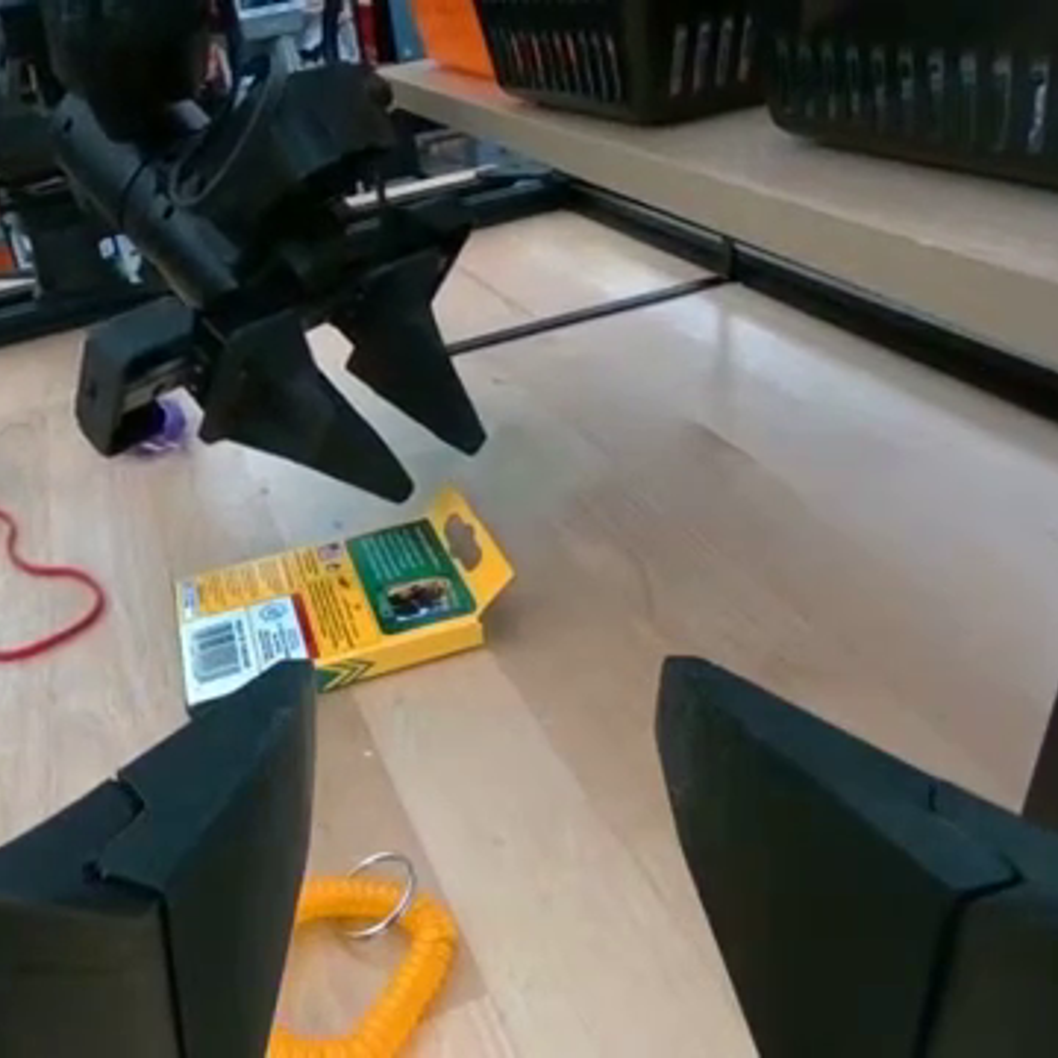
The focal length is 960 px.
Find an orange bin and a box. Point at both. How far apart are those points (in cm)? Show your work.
Orange bin: at (462, 42), depth ≈ 37.5 cm
Box: at (365, 603), depth ≈ 32.1 cm
Offset across the image ≈ 22.1 cm
Depth offset = 37.5 − 32.1 = 5.4 cm
Total distance = √(offset across the image² + depth offset²) = √(22.1² + 5.4²) = 22.8 cm
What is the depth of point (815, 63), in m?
0.197
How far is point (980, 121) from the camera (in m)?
0.167
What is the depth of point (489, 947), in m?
0.221
